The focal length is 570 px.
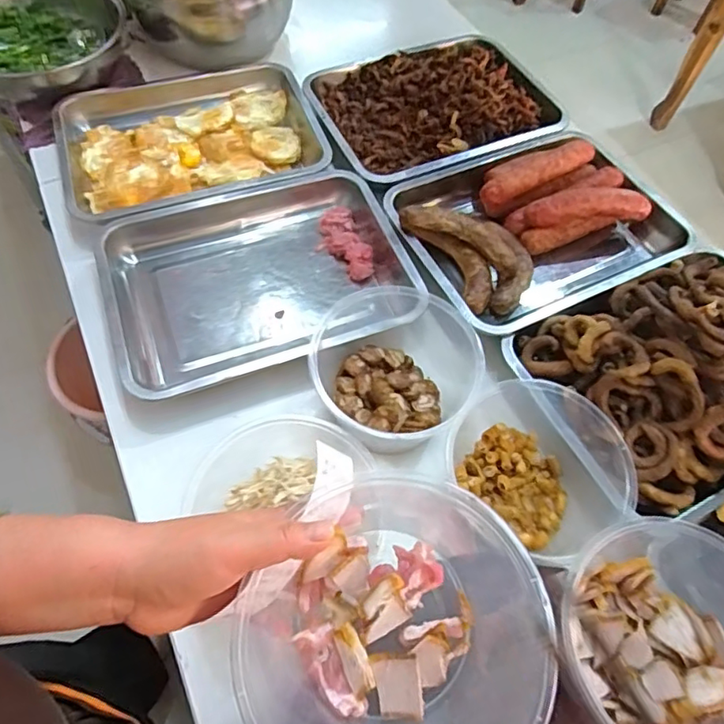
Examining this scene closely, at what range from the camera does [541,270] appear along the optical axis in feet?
2.48

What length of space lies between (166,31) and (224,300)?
0.49 m

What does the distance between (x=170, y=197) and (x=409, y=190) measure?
318 mm

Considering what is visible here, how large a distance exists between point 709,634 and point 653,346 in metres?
0.26

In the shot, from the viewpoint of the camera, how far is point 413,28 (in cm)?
130.2

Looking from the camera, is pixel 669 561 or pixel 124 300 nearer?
pixel 669 561

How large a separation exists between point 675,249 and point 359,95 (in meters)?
0.52

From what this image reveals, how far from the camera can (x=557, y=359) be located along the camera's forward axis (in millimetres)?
637

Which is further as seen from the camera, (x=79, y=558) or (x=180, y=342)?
(x=180, y=342)

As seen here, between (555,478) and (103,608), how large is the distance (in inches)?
17.54

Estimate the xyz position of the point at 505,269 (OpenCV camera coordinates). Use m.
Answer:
(0.176, -0.115, 0.696)

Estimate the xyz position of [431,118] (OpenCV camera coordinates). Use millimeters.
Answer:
(105, -371, 854)

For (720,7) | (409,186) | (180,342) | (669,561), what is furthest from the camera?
(720,7)

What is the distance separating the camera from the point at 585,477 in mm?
593

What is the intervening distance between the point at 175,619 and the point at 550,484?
1.337 feet

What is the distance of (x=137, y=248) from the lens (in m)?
0.71

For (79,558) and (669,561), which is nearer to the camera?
(79,558)

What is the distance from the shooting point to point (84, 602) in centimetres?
30.5

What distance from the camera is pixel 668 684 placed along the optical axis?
45.9 cm

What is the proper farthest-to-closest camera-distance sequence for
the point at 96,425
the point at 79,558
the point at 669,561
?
the point at 96,425
the point at 669,561
the point at 79,558

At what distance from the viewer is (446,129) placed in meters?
0.85

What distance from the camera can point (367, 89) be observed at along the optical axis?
88.3 cm

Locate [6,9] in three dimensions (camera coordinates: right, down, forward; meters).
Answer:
(-0.577, -0.573, 0.894)
